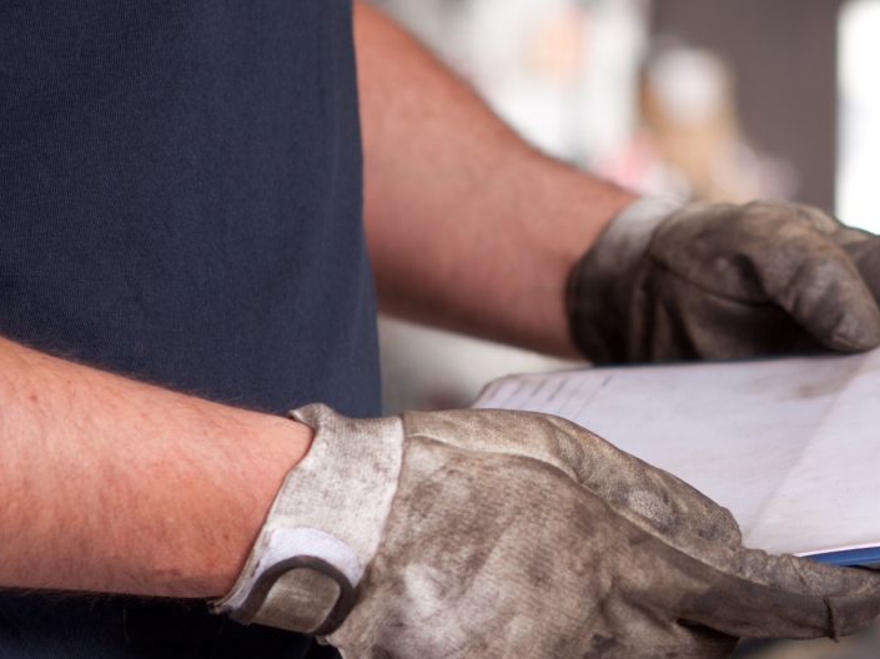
(1) What's the camera depth reading for the dirty work glove at <519, 562> (millimeters)? Roughly is fine.
Solution: 875 millimetres.
